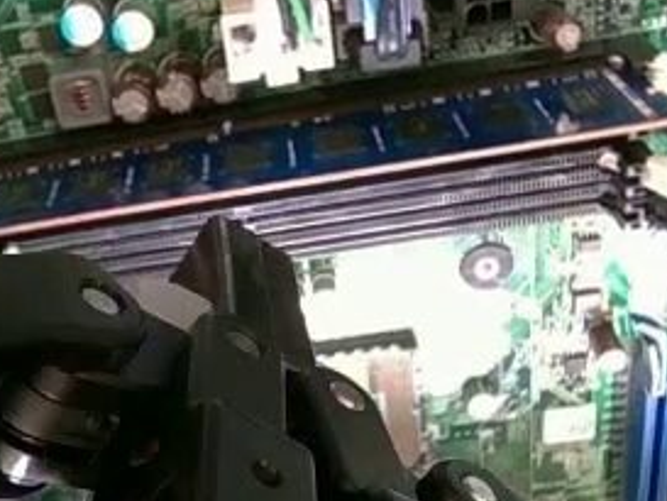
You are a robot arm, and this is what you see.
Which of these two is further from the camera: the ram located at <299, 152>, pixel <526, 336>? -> pixel <526, 336>
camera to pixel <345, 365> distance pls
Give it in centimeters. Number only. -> 23.7
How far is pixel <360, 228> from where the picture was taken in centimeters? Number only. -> 21.3
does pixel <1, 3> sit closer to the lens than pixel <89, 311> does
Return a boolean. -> false
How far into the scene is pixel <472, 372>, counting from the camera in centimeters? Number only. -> 24.3
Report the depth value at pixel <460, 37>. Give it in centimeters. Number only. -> 20.0
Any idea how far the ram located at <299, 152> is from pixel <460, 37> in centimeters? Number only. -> 4.3
